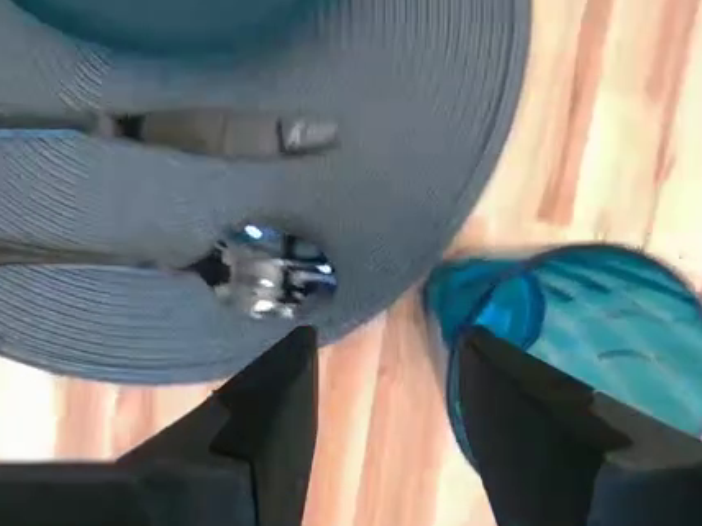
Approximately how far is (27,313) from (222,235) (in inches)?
4.21

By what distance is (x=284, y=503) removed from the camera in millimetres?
74

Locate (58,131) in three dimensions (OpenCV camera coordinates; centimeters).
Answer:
(-14.3, -6.4, 25.4)

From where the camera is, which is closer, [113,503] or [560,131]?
[113,503]

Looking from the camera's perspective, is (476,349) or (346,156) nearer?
(476,349)

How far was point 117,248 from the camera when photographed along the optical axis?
0.26 meters

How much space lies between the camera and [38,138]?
0.25m

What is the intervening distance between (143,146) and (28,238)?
0.07 m

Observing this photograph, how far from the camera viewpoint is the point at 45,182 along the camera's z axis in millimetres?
256

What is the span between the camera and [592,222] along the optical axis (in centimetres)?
28.9

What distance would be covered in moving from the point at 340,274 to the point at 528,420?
0.21 meters

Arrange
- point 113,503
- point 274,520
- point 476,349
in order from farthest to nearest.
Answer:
point 476,349
point 274,520
point 113,503

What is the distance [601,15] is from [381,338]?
0.20 m

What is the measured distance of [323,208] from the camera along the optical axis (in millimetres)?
274

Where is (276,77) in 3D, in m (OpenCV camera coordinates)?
(-0.037, -0.092, 0.264)

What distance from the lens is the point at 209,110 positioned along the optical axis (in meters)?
0.26

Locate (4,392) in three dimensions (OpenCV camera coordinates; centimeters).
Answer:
(-18.4, 6.9, 27.3)

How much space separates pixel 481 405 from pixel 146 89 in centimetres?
23.4

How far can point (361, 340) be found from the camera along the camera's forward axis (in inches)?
11.17

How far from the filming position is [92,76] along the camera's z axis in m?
0.25

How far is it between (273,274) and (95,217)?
0.09 m

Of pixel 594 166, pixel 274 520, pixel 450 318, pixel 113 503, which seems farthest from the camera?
pixel 594 166
